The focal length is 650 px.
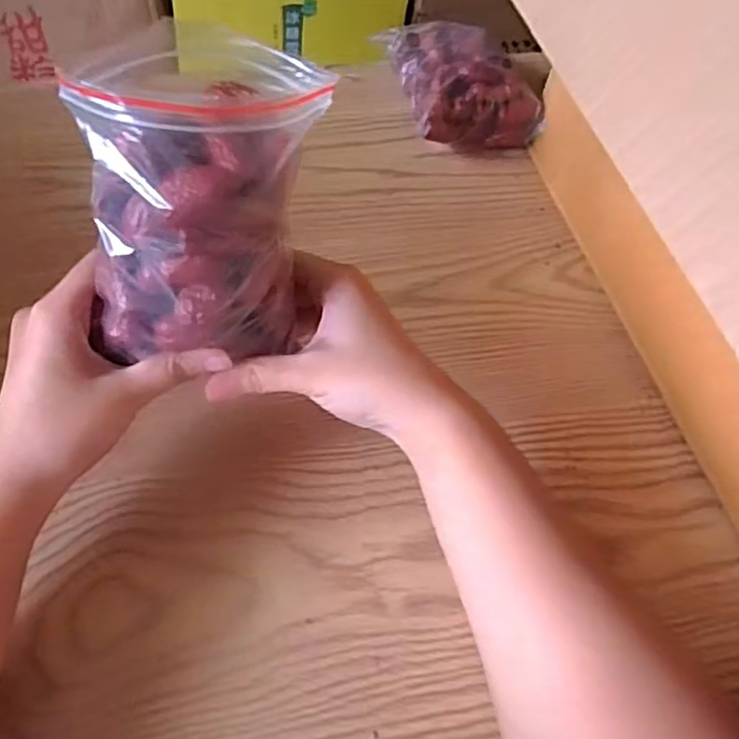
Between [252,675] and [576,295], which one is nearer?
[252,675]

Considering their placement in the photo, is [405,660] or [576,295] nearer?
[405,660]

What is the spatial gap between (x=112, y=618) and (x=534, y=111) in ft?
1.62

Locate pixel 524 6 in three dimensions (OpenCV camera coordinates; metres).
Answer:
(0.096, -0.227, 0.397)

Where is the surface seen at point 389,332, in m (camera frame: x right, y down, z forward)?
(0.009, -0.020, 0.333)

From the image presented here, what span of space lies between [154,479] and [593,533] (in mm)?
256

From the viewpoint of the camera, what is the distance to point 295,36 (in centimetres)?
107.5

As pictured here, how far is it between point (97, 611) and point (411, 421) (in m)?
0.19

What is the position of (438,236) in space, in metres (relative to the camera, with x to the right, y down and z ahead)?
(0.054, -0.108, 0.521)

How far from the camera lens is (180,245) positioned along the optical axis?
25.3 centimetres

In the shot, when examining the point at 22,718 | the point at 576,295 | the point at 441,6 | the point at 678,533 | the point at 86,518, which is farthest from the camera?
the point at 441,6

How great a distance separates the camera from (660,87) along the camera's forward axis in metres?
0.31

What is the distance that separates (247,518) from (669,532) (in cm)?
24.3

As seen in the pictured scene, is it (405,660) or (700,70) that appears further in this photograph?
(405,660)

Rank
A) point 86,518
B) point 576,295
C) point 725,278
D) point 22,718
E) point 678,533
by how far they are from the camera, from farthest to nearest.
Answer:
point 576,295
point 678,533
point 86,518
point 22,718
point 725,278

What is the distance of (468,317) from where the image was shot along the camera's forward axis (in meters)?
0.48

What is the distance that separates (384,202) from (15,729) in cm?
42.2

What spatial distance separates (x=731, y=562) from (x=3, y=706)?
0.39 m

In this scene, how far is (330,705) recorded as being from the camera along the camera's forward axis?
33.9cm

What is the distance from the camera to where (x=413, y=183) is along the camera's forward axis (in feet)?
1.82

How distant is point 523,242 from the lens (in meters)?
0.53

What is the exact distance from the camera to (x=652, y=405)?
45.7 cm

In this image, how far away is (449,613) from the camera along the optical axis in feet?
1.21
